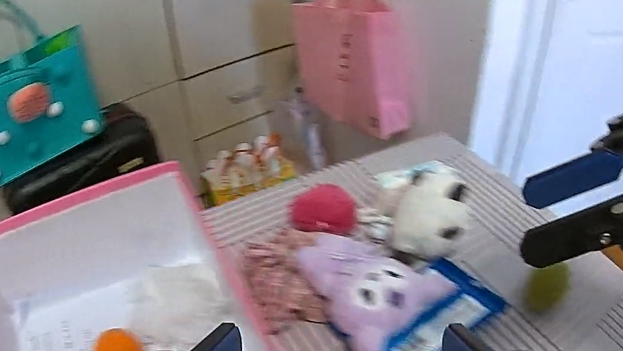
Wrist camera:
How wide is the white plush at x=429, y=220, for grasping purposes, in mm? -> 68
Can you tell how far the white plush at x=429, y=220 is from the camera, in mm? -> 388
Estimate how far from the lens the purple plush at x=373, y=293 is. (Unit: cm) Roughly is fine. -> 32
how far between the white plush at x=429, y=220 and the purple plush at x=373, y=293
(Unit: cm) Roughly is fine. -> 10
